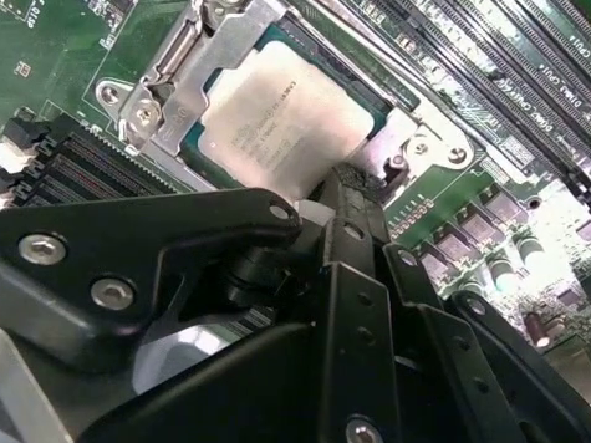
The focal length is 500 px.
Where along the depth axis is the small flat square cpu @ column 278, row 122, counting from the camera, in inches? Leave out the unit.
5.7
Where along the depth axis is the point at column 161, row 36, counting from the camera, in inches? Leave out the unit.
5.7
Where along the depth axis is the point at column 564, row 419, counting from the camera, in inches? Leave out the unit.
3.5
